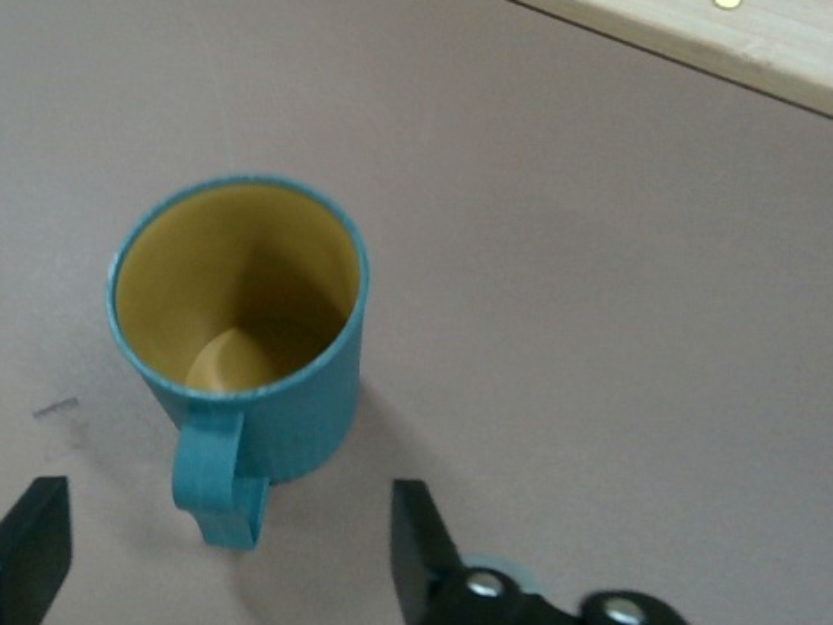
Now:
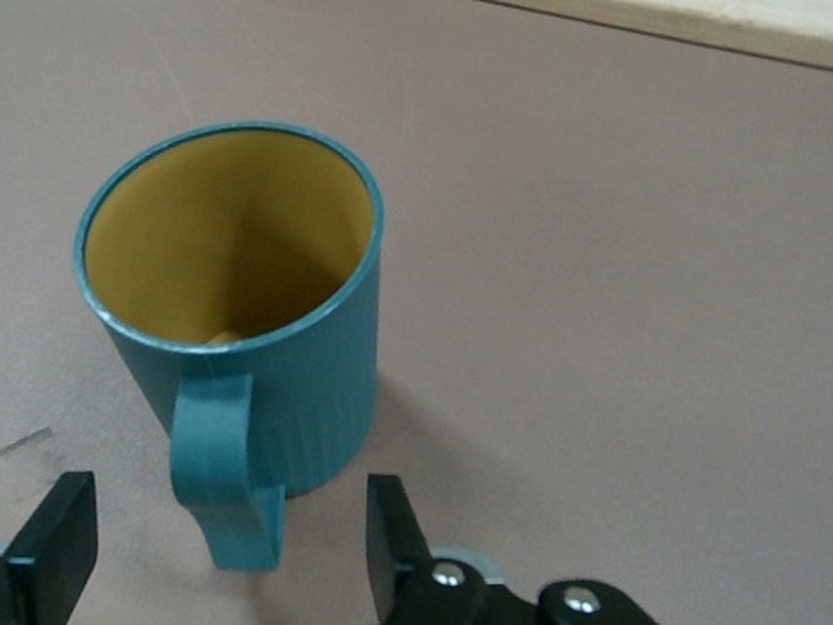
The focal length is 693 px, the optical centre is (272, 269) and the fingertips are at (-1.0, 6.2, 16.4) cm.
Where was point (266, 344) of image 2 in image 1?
[255, 397]
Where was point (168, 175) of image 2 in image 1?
[190, 215]
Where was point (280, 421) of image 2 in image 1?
[266, 438]
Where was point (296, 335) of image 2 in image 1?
[283, 388]
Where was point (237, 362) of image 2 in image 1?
[232, 405]
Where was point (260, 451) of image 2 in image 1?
[249, 455]
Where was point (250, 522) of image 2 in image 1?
[233, 522]
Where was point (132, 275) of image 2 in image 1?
[153, 291]
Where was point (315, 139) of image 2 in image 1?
[319, 200]
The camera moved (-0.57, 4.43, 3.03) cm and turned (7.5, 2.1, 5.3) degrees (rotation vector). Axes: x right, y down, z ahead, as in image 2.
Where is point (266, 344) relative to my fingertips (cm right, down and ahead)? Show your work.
In image 1: (255, 397)
Lens distortion: small
With the camera's turn undone = (255, 397) rotated by (-7.5, -2.1, -5.3) degrees = (245, 496)
Parallax in y = 496 − 344 = 152 px
Pixels from centre = 496 − 269 = 227 px
Depth = (focal length × move down − pixels from centre × move ahead) / parallax = (693 × 4.43 − 227 × 3.03) / 152 = (3069.99 − 687.81) / 152 = 2382.18 / 152 = 15.7 cm
Right of the camera = (x − centre x) × depth / focal length = (266 − 272) × 15.7 / 693 = -0.1 cm
Down from the camera = (y − centre y) × depth / focal length = (344 − 269) × 15.7 / 693 = 1.7 cm
Offset = (right, down, depth) − fingertips = (-0.1, 1.7, 15.7) − (-1.0, 6.2, 16.4) = (0.9, -4.5, -0.7) cm
Between the fingers? no
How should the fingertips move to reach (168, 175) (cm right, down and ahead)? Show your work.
In image 1: (190, 215)
Lens distortion: small
With the camera's turn undone = (190, 215) rotated by (-7.5, -2.1, -5.3) degrees = (164, 315)
Parallax in y = 315 − 175 = 140 px
Pixels from centre = 315 − 269 = 46 px
Depth = (focal length × move down − pixels from centre × move ahead) / parallax = (693 × 4.43 − 46 × 3.03) / 140 = (3069.99 − 139.38) / 140 = 2930.61 / 140 = 20.9 cm
Right of the camera = (x − centre x) × depth / focal length = (168 − 272) × 20.9 / 693 = -3.1 cm
Down from the camera = (y − centre y) × depth / focal length = (175 − 269) × 20.9 / 693 = -2.8 cm
Offset = (right, down, depth) − fingertips = (-3.1, -2.8, 20.9) − (-1.0, 6.2, 16.4) = (-2.1, -9.0, 4.5) cm
Between the fingers? no
